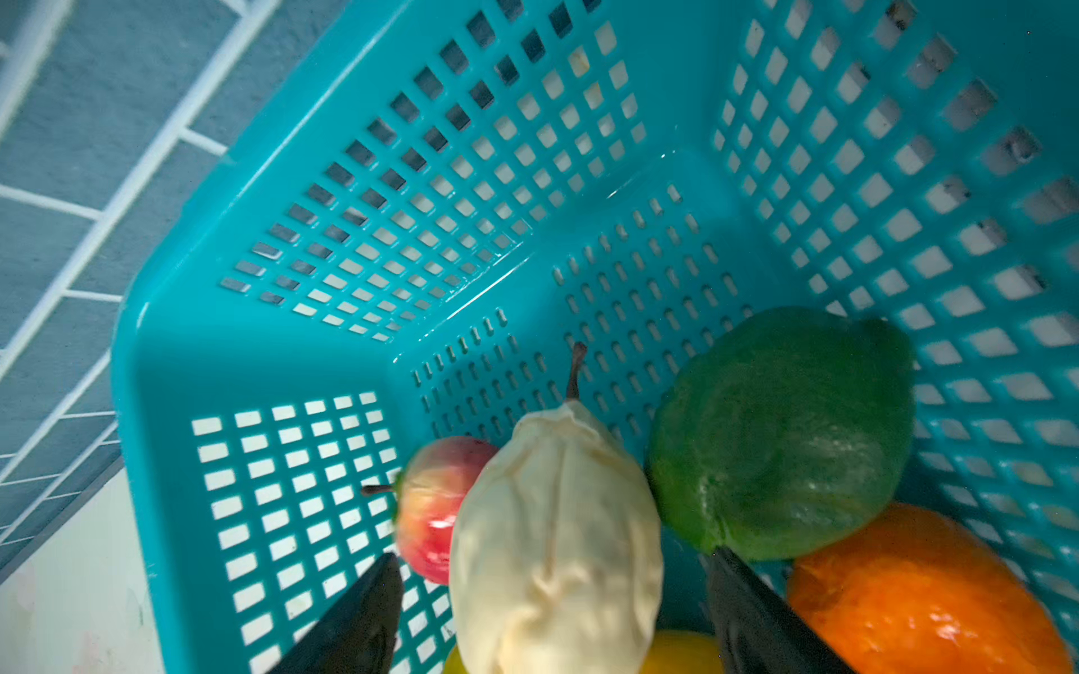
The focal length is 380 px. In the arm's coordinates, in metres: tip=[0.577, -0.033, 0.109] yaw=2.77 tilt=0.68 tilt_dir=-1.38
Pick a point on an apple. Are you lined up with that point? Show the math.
Apple: pixel (434, 507)
Where the gripper would land, going straight down: (548, 563)
Gap right in the image ≈ -0.061 m
Gap up in the image ≈ -0.001 m
Image right, in the arm's axes = (cos(yaw), sin(yaw)) = (cos(2.77), sin(2.77)) = (-0.932, 0.363)
Image up, in the arm's axes = (-sin(yaw), cos(yaw)) = (-0.363, -0.932)
Move = gap right × image right + gap up × image up = -0.061 × (-0.932, 0.363) + (-0.001) × (-0.363, -0.932) = (0.057, -0.021) m
Goal = tip + move = (0.577, -0.033) + (0.057, -0.021) = (0.634, -0.054) m
Distance to move = √(0.057² + (-0.021)²) = 0.061 m
Lined up (within 0.02 m)? 0.061 ≥ 0.02, so no
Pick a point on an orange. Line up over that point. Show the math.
Orange: pixel (922, 588)
Where the gripper would land, going straight down: (548, 563)
Gap right in the image ≈ 0.090 m
Gap up in the image ≈ -0.009 m
Image right, in the arm's axes = (cos(yaw), sin(yaw)) = (cos(2.77), sin(2.77)) = (-0.932, 0.363)
Image up, in the arm's axes = (-sin(yaw), cos(yaw)) = (-0.363, -0.932)
Move = gap right × image right + gap up × image up = 0.090 × (-0.932, 0.363) + (-0.009) × (-0.363, -0.932) = (-0.081, 0.041) m
Goal = tip + move = (0.577, -0.033) + (-0.081, 0.041) = (0.496, 0.008) m
Distance to move = √((-0.081)² + 0.041²) = 0.091 m
Already lined up (within 0.02 m)? 0.091 ≥ 0.02, so no
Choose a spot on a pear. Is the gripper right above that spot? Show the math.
Pear: pixel (555, 526)
Where the gripper would land, going straight down: (548, 563)
Gap right in the image ≈ 0.000 m
Gap up in the image ≈ 0.008 m
Image right, in the arm's axes = (cos(yaw), sin(yaw)) = (cos(2.77), sin(2.77)) = (-0.932, 0.363)
Image up, in the arm's axes = (-sin(yaw), cos(yaw)) = (-0.363, -0.932)
Move = gap right × image right + gap up × image up = 0.000 × (-0.932, 0.363) + 0.008 × (-0.363, -0.932) = (-0.003, -0.007) m
Goal = tip + move = (0.577, -0.033) + (-0.003, -0.007) = (0.574, -0.040) m
Distance to move = √((-0.003)² + (-0.007)²) = 0.008 m
Lined up (within 0.02 m)? 0.008 < 0.02, so yes
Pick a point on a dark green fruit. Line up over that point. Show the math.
Dark green fruit: pixel (783, 431)
Where the gripper would land, going straight down: (548, 563)
Gap right in the image ≈ 0.056 m
Gap up in the image ≈ 0.032 m
Image right, in the arm's axes = (cos(yaw), sin(yaw)) = (cos(2.77), sin(2.77)) = (-0.932, 0.363)
Image up, in the arm's axes = (-sin(yaw), cos(yaw)) = (-0.363, -0.932)
Move = gap right × image right + gap up × image up = 0.056 × (-0.932, 0.363) + 0.032 × (-0.363, -0.932) = (-0.064, -0.009) m
Goal = tip + move = (0.577, -0.033) + (-0.064, -0.009) = (0.513, -0.042) m
Distance to move = √((-0.064)² + (-0.009)²) = 0.065 m
Already lined up (within 0.02 m)? 0.065 ≥ 0.02, so no
